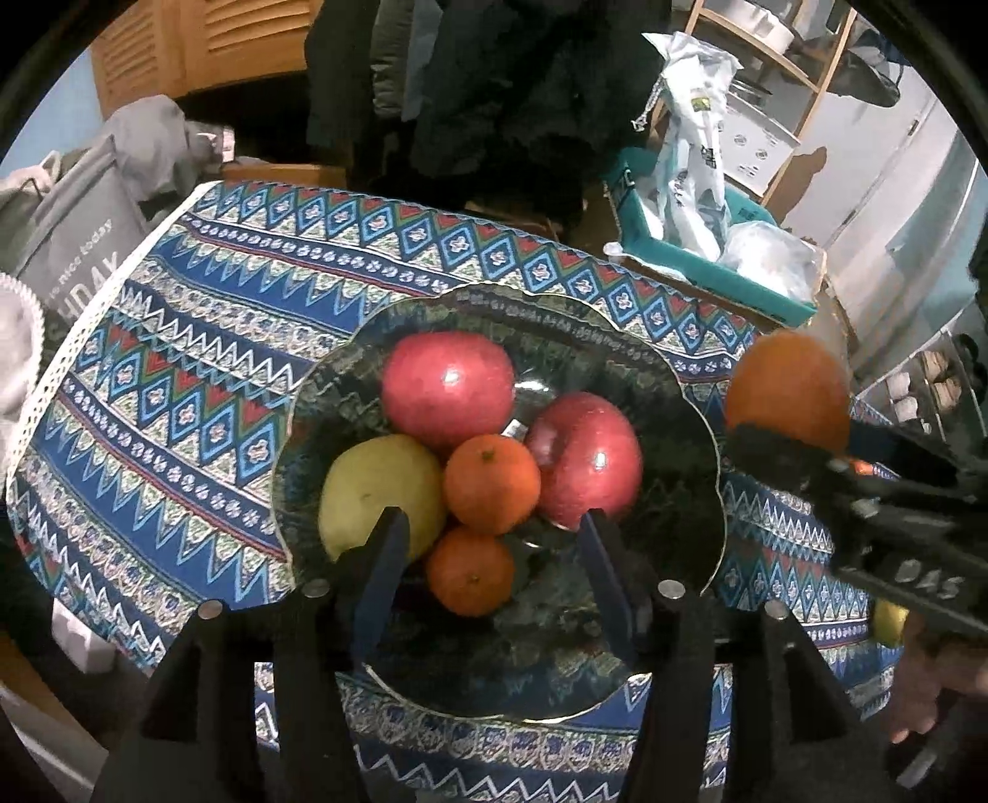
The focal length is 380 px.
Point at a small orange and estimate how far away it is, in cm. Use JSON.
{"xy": [492, 480], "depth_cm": 17.0}
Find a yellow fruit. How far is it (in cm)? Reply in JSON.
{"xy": [393, 469], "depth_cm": 16.2}
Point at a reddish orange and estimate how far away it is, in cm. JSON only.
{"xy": [790, 388], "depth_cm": 10.2}
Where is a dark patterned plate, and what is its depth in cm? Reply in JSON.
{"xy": [536, 659], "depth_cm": 18.3}
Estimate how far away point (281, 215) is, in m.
0.28
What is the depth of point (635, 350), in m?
0.23
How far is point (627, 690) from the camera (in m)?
0.17
